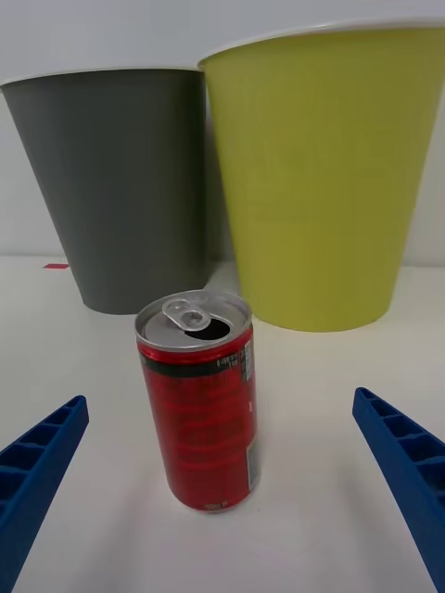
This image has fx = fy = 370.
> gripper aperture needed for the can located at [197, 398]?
About 4.7 centimeters across.
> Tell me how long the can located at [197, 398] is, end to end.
My estimate is 11.1 centimeters.
